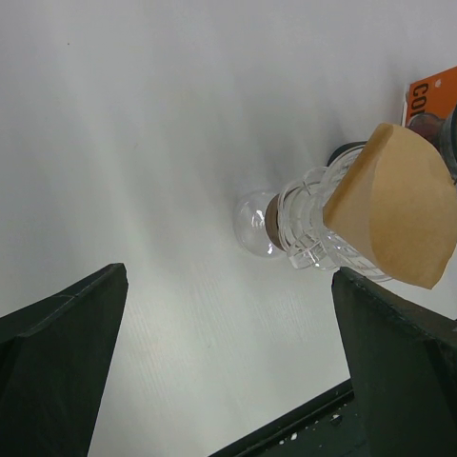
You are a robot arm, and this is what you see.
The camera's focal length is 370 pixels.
How far ahead of the fingertips, in the direction they point, is the brown paper coffee filter seen at column 392, row 207? Answer: 9.0 centimetres
How far left or right should I steer the arm to line up with the brown paper coffee filter seen at column 392, row 207? Answer: 11.0 centimetres right
